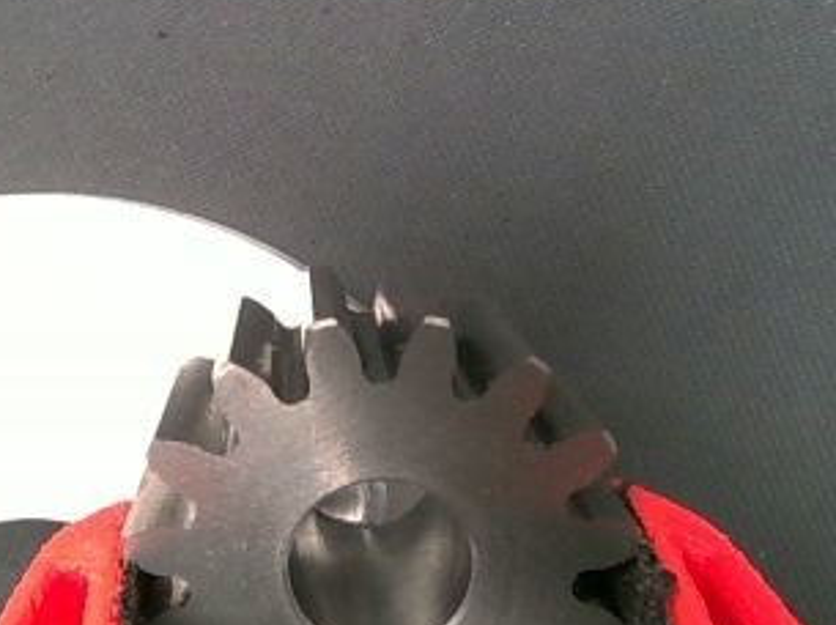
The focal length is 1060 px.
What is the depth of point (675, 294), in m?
0.14
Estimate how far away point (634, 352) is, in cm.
14.3
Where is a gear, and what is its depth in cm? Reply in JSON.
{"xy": [371, 538], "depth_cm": 9.7}
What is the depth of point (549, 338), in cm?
14.3
